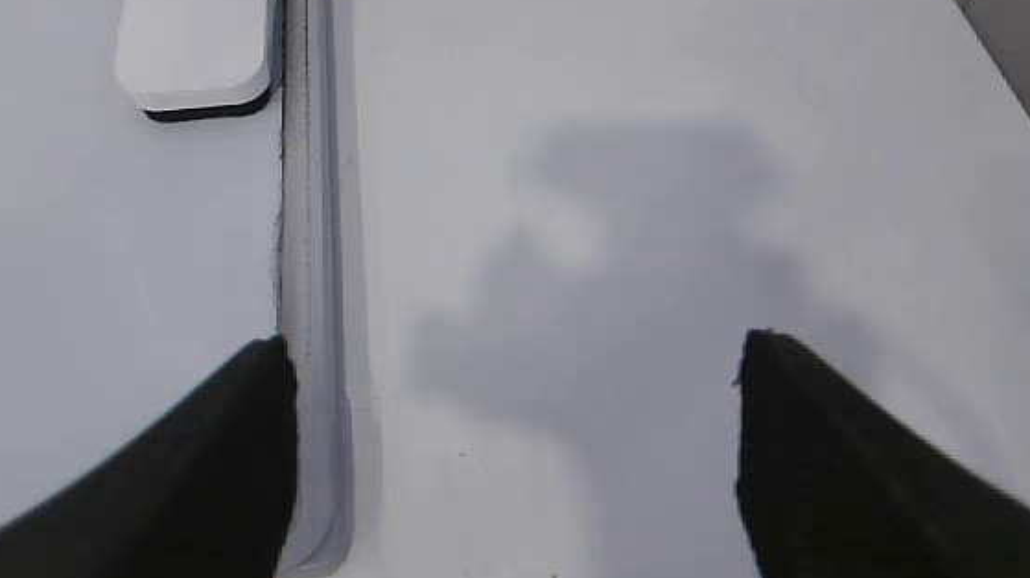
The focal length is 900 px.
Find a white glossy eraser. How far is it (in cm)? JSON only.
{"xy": [199, 15], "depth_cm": 39.0}
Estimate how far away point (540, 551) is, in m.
0.294
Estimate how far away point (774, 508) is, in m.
0.109
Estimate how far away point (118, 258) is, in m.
0.354
